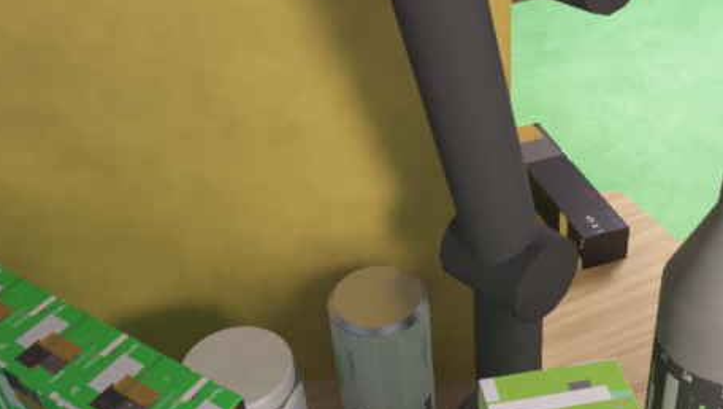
Question: Please compare the box at <57, 401> and the spot at <525, 355> and say which is nearer to the camera.
[a] the spot at <525, 355>
[b] the box at <57, 401>
Answer: b

Question: How far apart are the spot at <573, 202> and the box at <57, 401> in real space, point to point?
[a] 247 mm
[b] 970 mm
[c] 490 mm
Answer: c

Question: Which is more close to camera, the spot at <573, 202> or the can at <384, 357>?
[a] the can at <384, 357>
[b] the spot at <573, 202>
Answer: a

Question: How far off is the spot at <596, 370> from whoever took this picture?
[a] 620 mm
[b] 439 mm
Answer: b

Question: Distance of the spot at <384, 336> from camera < 1200 mm?
[a] No
[b] Yes
Answer: b

Question: Which is the far one, the spot at <474, 152> or the spot at <422, 287>?
[a] the spot at <422, 287>
[b] the spot at <474, 152>
Answer: a

Question: Tell me how far into the scene the spot at <447, 46> sits, measured from the camera.
[a] 836 mm
[b] 407 mm
Answer: b

Question: How far is the spot at <525, 355> away from the can at <384, 357>?
[a] 91 mm
[b] 58 mm
Answer: a

